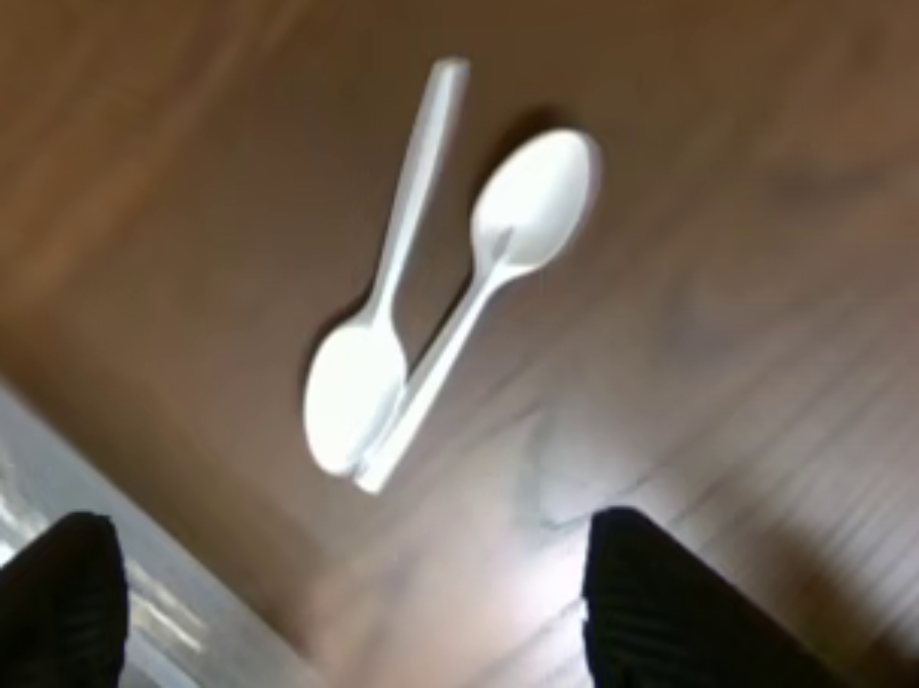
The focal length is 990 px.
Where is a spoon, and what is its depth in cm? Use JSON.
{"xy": [538, 198], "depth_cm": 39.0}
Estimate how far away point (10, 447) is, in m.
0.417
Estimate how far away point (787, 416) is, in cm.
39.0
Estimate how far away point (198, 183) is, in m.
0.403
